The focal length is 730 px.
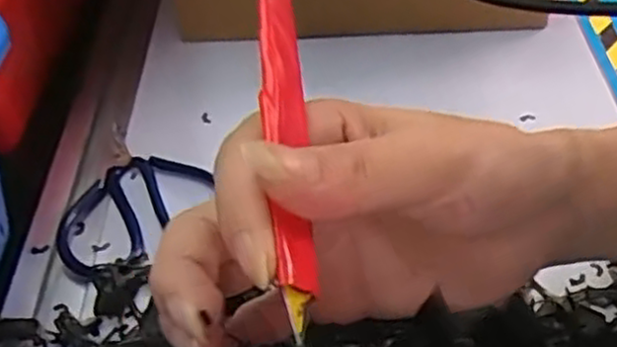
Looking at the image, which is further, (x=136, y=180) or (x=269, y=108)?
(x=136, y=180)

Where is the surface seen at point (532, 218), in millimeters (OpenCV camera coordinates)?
(68, 14, 215)

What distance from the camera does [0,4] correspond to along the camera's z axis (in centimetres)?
43.0

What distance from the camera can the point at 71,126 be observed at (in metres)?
0.473

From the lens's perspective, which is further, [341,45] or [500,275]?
[341,45]

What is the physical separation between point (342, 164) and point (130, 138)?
0.973 ft

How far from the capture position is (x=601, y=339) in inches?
11.40

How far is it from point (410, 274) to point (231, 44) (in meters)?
0.325

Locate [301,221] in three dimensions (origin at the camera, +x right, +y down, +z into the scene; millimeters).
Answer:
(-1, 11, 169)

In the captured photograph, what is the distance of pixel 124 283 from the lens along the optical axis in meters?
0.368

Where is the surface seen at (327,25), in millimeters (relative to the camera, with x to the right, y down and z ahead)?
(15, -109, 552)

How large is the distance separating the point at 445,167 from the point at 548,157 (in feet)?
0.146

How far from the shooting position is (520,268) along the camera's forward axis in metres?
0.223

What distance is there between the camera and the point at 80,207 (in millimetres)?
411

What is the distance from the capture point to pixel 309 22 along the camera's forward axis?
1.808ft

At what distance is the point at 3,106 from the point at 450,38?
11.10 inches

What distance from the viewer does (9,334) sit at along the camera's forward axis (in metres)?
0.357

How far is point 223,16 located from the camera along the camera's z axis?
0.528 metres

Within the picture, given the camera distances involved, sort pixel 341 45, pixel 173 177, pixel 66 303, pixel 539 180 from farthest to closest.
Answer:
pixel 341 45 → pixel 173 177 → pixel 66 303 → pixel 539 180

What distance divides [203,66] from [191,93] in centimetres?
2.8

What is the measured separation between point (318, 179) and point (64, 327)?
22.9 centimetres

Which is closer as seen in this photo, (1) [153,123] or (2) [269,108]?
(2) [269,108]

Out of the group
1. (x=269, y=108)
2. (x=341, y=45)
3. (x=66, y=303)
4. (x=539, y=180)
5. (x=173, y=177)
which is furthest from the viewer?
(x=341, y=45)
